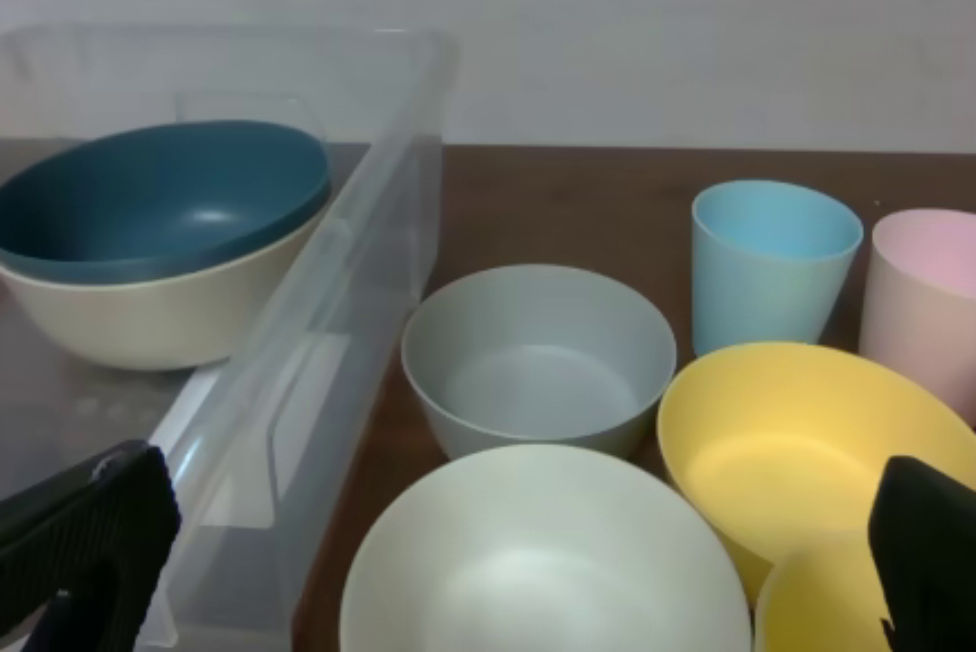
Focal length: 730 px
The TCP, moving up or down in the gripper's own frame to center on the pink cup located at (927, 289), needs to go 2.8 inches down.
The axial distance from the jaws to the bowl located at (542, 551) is 5.0 inches.
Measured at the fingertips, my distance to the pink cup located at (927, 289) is 10.5 inches.
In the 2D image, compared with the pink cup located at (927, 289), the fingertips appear lower.
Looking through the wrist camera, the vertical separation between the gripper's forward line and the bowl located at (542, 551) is 5.7 inches down.
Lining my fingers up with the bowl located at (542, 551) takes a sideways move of 0.4 inches to the right.
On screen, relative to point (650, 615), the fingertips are higher.
